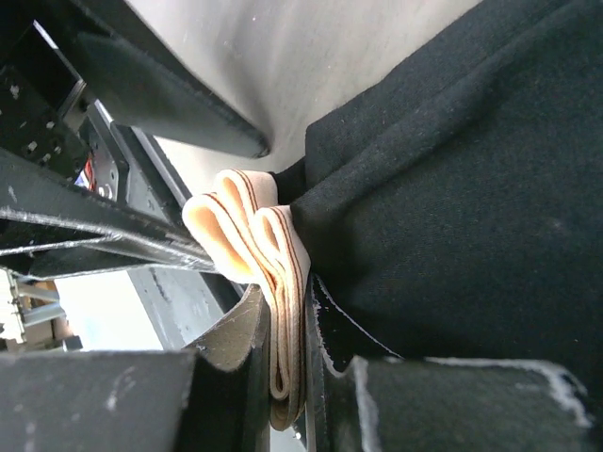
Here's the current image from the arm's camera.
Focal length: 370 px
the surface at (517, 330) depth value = 9.7 centimeters
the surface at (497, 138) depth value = 9.1 centimeters
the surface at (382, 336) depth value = 12.4 centimeters
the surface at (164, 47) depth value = 13.2 centimeters
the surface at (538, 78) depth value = 8.2 centimeters
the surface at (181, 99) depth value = 13.9 centimeters
